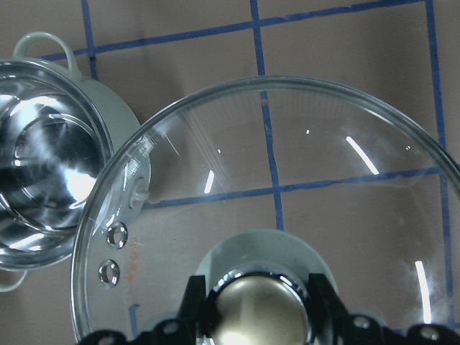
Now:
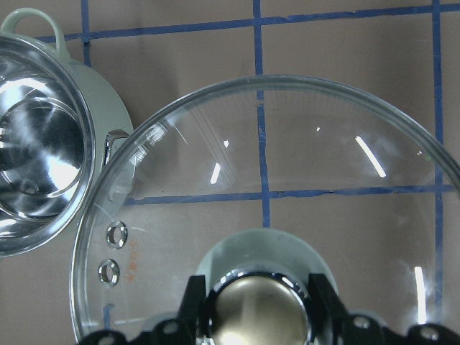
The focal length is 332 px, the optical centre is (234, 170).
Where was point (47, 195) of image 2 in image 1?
[69, 207]
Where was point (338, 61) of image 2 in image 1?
[337, 55]
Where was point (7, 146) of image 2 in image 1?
[25, 163]
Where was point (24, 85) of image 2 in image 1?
[37, 104]
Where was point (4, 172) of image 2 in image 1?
[25, 189]
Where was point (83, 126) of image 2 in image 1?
[100, 139]
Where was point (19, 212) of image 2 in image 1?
[46, 226]
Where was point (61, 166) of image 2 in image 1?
[79, 178]
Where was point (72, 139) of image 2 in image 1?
[88, 152]
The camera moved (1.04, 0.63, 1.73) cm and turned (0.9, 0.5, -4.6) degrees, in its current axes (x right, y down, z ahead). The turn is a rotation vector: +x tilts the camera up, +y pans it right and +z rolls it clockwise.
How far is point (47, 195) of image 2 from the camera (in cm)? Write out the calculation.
Match in image 1: (69, 207)
Lens distortion: small
With the camera's turn undone = (69, 207) rotated by (-0.9, -0.5, 4.6) degrees = (62, 199)
Parallax in x = 62 - 47 = 15 px
Pixels from centre = 62 - 234 = -172 px
Depth = (focal length · move right - pixels from centre · move ahead) / parallax = (332 · 1.04 - (-172) · 1.73) / 15 = (345.28 - (-297.56)) / 15 = 642.84 / 15 = 42.9 cm
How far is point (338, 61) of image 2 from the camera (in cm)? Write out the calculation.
Match in image 1: (337, 55)
Lens distortion: small
With the camera's turn undone = (337, 55) rotated by (-0.9, -0.5, 4.6) degrees = (342, 70)
Parallax in y = 70 - 61 = 9 px, too small to triangulate
Estimated depth ≈ 44.5 cm
